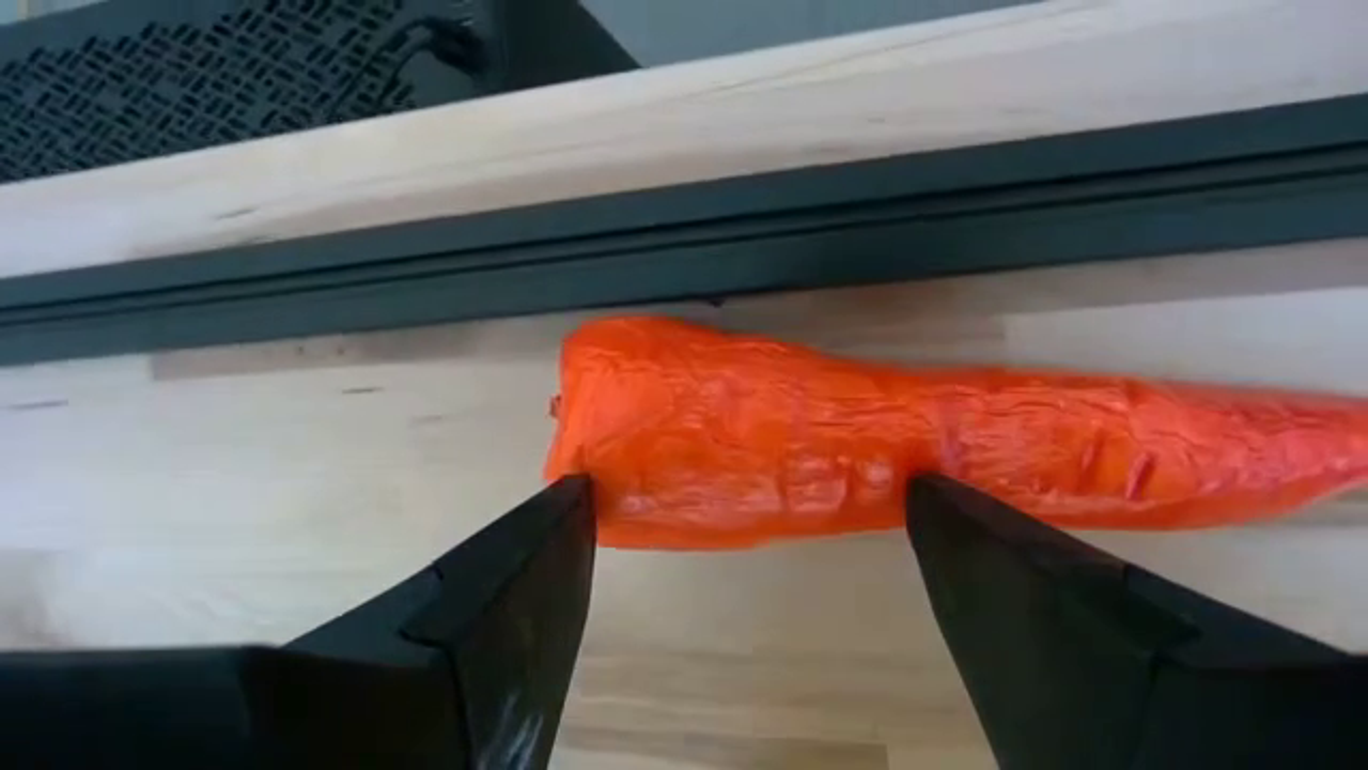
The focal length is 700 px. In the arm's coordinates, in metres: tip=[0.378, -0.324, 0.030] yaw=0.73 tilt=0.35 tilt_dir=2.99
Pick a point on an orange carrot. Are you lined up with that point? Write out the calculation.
Orange carrot: pixel (898, 454)
Spot straight below the gripper: (755, 504)
Offset right in the image ≈ 0.022 m
Offset up in the image ≈ 0.008 m
Image right, in the arm's axes = (cos(yaw), sin(yaw)) = (cos(0.73), sin(0.73)) = (0.745, 0.667)
Image up, in the arm's axes = (-sin(yaw), cos(yaw)) = (-0.667, 0.745)
Move = offset right × image right + offset up × image up = 0.022 × (0.745, 0.667) + 0.008 × (-0.667, 0.745) = (0.011, 0.021) m
Target = tip + move = (0.378, -0.324) + (0.011, 0.021) = (0.389, -0.303) m
Length of the move = √(0.011² + 0.021²) = 0.024 m
Lined up (within 0.02 m)? 0.024 ≥ 0.02, so no
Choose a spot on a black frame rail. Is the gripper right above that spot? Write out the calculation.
Black frame rail: pixel (706, 214)
Spot straight below the gripper: (755, 504)
Offset right in the image ≈ -0.011 m
Offset up in the image ≈ 0.048 m
Image right, in the arm's axes = (cos(yaw), sin(yaw)) = (cos(0.73), sin(0.73)) = (0.745, 0.667)
Image up, in the arm's axes = (-sin(yaw), cos(yaw)) = (-0.667, 0.745)
Move = offset right × image right + offset up × image up = -0.011 × (0.745, 0.667) + 0.048 × (-0.667, 0.745) = (-0.040, 0.028) m
Target = tip + move = (0.378, -0.324) + (-0.040, 0.028) = (0.338, -0.296) m
Length of the move = √((-0.040)² + 0.028²) = 0.049 m
Lined up (within 0.02 m)? 0.049 ≥ 0.02, so no
